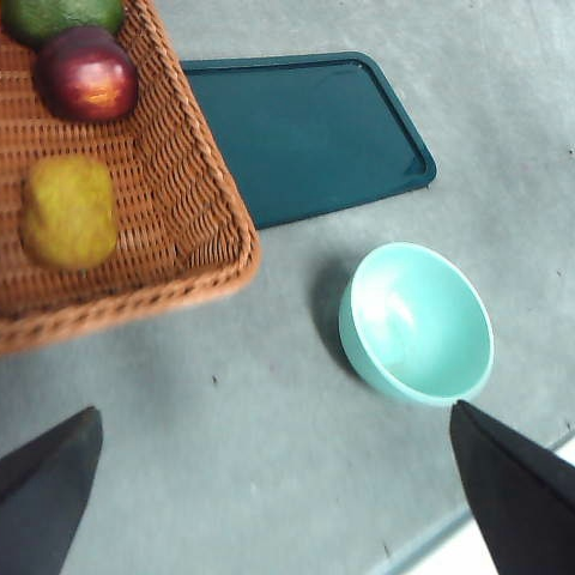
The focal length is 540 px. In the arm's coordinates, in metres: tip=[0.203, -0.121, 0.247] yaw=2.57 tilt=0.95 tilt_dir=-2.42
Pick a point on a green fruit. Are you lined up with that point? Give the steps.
Green fruit: at (31, 20)
Where the gripper would land, going straight down: (136, 538)
Offset right in the picture ≈ -0.119 m
Offset up in the picture ≈ 0.310 m
Picture right, in the arm's axes = (cos(yaw), sin(yaw)) = (cos(2.57), sin(2.57)) = (-0.841, 0.541)
Picture up, in the arm's axes = (-sin(yaw), cos(yaw)) = (-0.541, -0.841)
Move = offset right · picture right + offset up · picture up = -0.119 · (-0.841, 0.541) + 0.310 · (-0.541, -0.841) = (-0.068, -0.325) m
Goal = tip + move = (0.203, -0.121) + (-0.068, -0.325) = (0.135, -0.446) m
Distance to move = √((-0.068)² + (-0.325)²) = 0.332 m
Lined up (within 0.02 m)? 0.332 ≥ 0.02, so no
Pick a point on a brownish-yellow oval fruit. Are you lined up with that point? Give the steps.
Brownish-yellow oval fruit: at (68, 212)
Where the gripper would land, going straight down: (136, 538)
Offset right in the picture ≈ -0.068 m
Offset up in the picture ≈ 0.160 m
Picture right, in the arm's axes = (cos(yaw), sin(yaw)) = (cos(2.57), sin(2.57)) = (-0.841, 0.541)
Picture up, in the arm's axes = (-sin(yaw), cos(yaw)) = (-0.541, -0.841)
Move = offset right · picture right + offset up · picture up = -0.068 · (-0.841, 0.541) + 0.160 · (-0.541, -0.841) = (-0.029, -0.171) m
Goal = tip + move = (0.203, -0.121) + (-0.029, -0.171) = (0.174, -0.292) m
Distance to move = √((-0.029)² + (-0.171)²) = 0.173 m
Lined up (within 0.02 m)? 0.173 ≥ 0.02, so no
